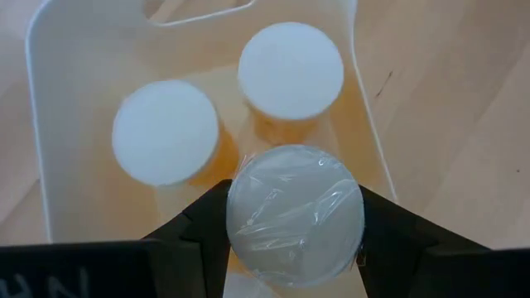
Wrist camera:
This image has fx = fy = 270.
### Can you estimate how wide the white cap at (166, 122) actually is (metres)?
about 0.043 metres

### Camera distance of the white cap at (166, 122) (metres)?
about 0.108 metres

